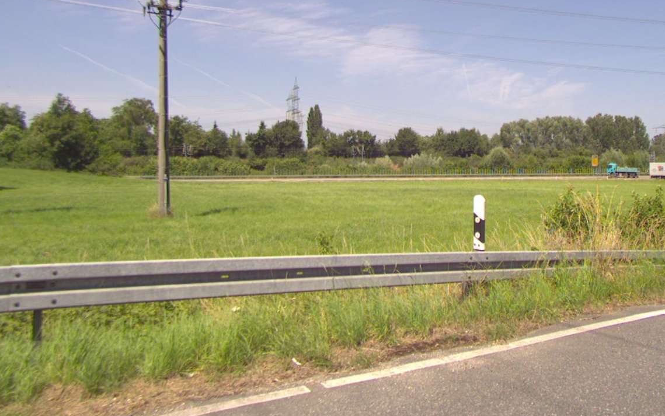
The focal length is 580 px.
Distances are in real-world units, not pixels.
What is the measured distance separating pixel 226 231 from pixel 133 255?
17.7 feet

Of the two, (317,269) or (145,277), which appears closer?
(145,277)

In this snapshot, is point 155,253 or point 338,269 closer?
point 338,269

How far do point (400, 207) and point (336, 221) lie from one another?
11.3 metres

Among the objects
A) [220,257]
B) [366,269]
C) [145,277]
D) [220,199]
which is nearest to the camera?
[145,277]

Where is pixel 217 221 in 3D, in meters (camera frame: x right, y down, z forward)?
(-5.82, 0.64, 30.61)

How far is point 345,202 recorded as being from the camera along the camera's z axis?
1753 inches

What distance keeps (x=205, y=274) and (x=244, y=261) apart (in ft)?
4.60

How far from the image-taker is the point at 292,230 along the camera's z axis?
25.5 metres

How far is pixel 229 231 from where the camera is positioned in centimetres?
2494

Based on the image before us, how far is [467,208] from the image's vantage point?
122 ft

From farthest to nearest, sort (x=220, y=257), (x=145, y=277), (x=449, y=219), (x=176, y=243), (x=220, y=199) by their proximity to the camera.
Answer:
(x=220, y=199) → (x=449, y=219) → (x=176, y=243) → (x=220, y=257) → (x=145, y=277)

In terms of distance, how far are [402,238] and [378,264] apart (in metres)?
5.03

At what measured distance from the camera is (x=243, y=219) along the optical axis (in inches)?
1245

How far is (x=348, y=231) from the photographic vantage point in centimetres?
2472

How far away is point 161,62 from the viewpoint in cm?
3374

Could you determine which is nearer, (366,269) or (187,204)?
(366,269)

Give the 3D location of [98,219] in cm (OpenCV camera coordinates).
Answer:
(-1347, 60, 3541)

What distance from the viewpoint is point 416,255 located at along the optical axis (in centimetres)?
1935

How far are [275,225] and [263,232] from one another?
301cm

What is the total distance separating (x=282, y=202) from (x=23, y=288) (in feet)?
97.8

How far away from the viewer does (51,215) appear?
37512mm

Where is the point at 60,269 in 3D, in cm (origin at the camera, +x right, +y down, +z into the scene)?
(-723, 153, 1652)
